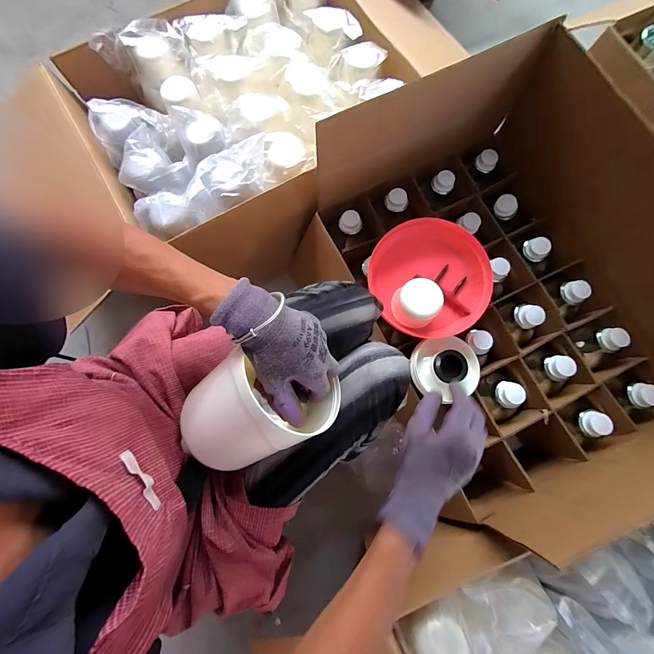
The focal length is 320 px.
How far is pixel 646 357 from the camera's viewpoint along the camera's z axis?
0.63 m

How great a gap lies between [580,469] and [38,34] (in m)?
2.16

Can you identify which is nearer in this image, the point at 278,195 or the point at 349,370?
the point at 349,370

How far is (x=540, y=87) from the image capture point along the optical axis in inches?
23.55

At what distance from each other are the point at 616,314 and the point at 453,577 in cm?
58.8

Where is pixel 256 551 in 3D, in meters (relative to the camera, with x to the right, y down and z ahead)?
(-0.090, 0.285, 0.405)

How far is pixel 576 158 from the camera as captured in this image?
0.63 metres

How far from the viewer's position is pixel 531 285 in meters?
0.66

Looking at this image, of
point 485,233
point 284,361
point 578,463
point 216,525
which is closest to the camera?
point 284,361

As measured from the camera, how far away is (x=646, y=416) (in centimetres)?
62.9

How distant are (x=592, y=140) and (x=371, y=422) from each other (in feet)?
2.24

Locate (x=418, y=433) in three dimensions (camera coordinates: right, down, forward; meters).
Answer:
(0.102, 0.118, 0.352)

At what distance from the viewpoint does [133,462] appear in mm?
300

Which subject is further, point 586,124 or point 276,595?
point 586,124

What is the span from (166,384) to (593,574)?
0.70 m

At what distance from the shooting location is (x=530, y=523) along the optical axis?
1.569ft

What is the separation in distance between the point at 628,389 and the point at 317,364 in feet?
2.26

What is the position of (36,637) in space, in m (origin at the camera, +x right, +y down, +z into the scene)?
(-0.146, 0.155, 0.160)

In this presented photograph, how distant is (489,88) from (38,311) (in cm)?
76.2

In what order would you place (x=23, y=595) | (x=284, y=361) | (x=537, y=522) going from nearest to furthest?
(x=23, y=595)
(x=284, y=361)
(x=537, y=522)

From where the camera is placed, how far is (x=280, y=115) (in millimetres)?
682

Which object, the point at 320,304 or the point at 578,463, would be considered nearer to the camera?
the point at 320,304

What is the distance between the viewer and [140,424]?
35.6 cm
